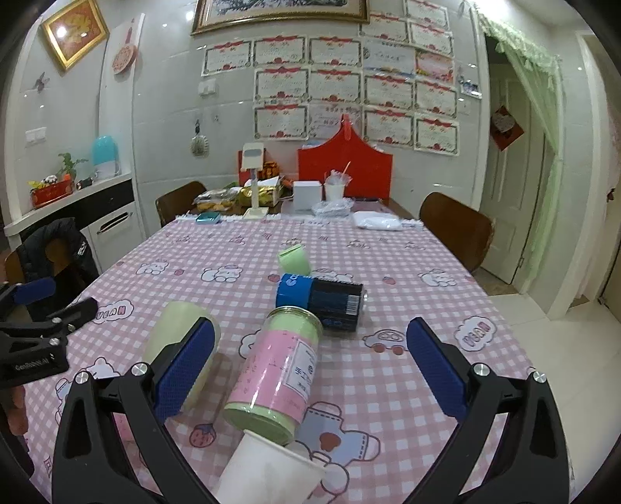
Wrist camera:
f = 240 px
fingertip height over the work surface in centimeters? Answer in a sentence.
I'd estimate 15 cm.

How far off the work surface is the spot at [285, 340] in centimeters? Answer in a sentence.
Its height is 7 cm.

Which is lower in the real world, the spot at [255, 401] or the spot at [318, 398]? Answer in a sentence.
It's the spot at [318, 398].

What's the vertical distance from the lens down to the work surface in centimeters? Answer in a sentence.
The camera is at 24 cm.

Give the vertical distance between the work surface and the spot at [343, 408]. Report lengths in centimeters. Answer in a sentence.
Its height is 0 cm.

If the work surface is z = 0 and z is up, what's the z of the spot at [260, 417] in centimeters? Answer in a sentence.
It's 6 cm up.

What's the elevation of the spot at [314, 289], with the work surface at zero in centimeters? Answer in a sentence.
It's 6 cm up.

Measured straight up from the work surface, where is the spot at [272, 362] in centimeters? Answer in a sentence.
Its height is 7 cm.

